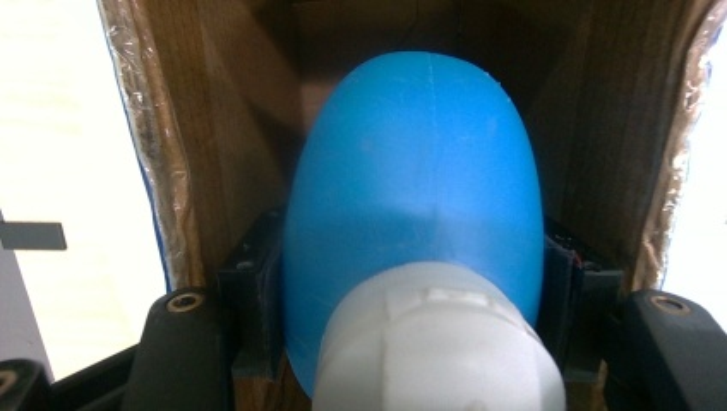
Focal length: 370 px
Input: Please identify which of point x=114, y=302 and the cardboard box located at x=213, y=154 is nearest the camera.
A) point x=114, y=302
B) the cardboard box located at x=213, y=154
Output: B
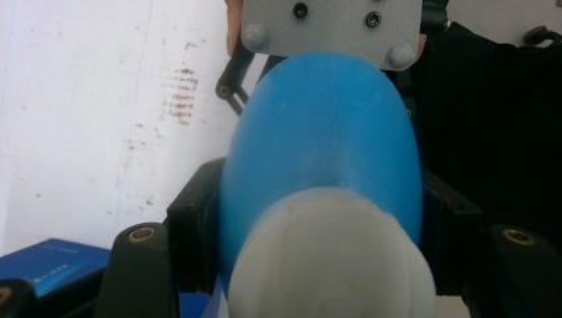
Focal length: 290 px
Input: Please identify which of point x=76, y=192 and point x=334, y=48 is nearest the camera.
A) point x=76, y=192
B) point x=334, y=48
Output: B
